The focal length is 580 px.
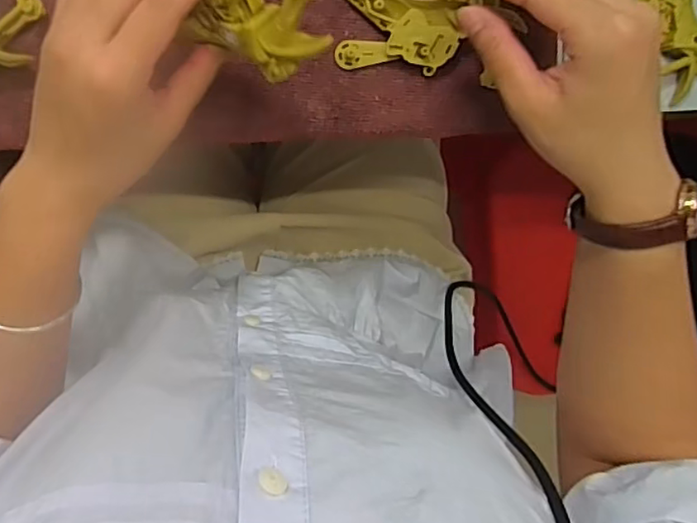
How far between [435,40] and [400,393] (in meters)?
0.193

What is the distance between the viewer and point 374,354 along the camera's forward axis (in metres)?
0.379

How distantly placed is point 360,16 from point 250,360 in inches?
8.05

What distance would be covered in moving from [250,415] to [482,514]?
0.095 m

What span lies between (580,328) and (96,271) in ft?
1.045

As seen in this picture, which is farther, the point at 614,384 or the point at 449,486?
the point at 614,384

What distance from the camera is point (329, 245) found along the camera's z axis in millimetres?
522

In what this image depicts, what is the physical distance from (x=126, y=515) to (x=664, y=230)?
26.4 cm

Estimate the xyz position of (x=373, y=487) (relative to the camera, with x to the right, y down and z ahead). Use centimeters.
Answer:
(0.7, 8.5, 23.9)

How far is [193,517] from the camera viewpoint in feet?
0.699

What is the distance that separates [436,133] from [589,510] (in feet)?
0.664

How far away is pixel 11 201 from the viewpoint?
0.257 m

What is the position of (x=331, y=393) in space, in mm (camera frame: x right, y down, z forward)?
(-11, 62, 294)

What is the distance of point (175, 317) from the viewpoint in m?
0.327

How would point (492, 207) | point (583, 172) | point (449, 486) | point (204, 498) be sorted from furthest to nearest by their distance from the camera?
point (492, 207)
point (583, 172)
point (449, 486)
point (204, 498)

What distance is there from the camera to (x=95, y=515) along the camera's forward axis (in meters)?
0.207

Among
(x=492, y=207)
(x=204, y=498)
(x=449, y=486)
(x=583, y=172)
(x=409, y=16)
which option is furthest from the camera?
(x=492, y=207)

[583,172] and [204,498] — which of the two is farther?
[583,172]

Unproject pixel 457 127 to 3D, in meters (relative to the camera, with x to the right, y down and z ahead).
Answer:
(0.062, -0.080, 0.348)

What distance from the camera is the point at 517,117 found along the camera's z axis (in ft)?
0.951

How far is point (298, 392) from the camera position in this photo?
0.290m

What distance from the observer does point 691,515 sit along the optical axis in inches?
11.54
